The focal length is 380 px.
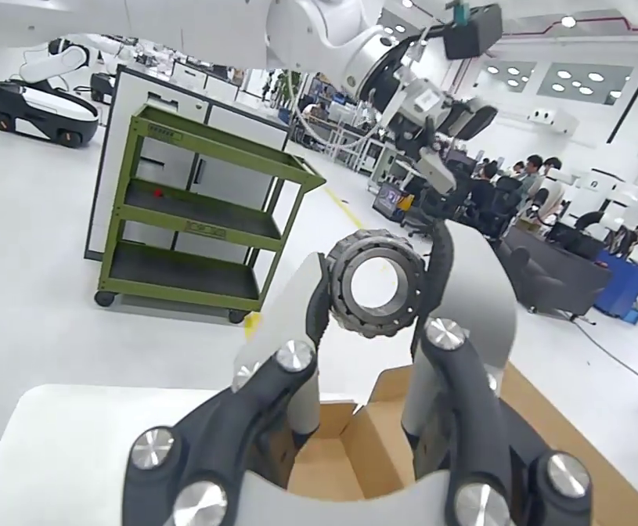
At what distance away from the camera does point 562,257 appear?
2.782m

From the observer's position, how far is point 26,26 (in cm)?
32.9

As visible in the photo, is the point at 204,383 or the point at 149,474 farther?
the point at 204,383

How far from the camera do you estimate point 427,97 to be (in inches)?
15.11

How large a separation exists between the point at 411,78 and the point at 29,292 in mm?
1630

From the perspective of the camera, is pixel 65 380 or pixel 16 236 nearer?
pixel 65 380

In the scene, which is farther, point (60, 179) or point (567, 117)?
point (567, 117)

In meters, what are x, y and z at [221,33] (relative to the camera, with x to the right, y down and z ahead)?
(-0.099, -0.230, 0.374)

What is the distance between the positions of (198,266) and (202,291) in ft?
0.681

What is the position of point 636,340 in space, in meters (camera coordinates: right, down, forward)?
(3.072, 0.770, 3.257)

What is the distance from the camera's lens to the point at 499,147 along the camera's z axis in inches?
240.82

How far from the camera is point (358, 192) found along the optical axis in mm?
4658

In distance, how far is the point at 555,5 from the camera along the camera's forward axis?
4786 millimetres

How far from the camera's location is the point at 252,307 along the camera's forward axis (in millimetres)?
1660

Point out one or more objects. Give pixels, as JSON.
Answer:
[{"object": "bearing ring", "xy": [373, 323]}]

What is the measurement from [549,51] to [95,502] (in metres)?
7.620

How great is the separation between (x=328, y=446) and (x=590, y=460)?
35.0cm

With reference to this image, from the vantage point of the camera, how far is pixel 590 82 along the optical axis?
5268mm
